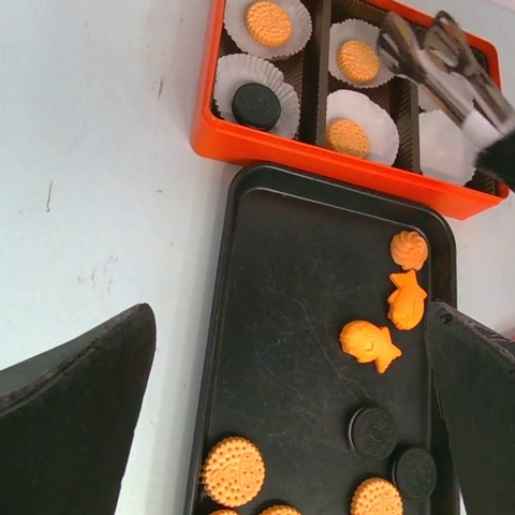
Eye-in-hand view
Relative to the orange box at (230, 142), which way is the dark cookie at (372, 424) in the photo: right or left?
right
The dark cookie at (372, 424) is the destination. Which way should the orange cookie at (233, 466) be pushed: left or right?
right
right or left: the tray at (306, 265) position relative to gripper in the photo?
right
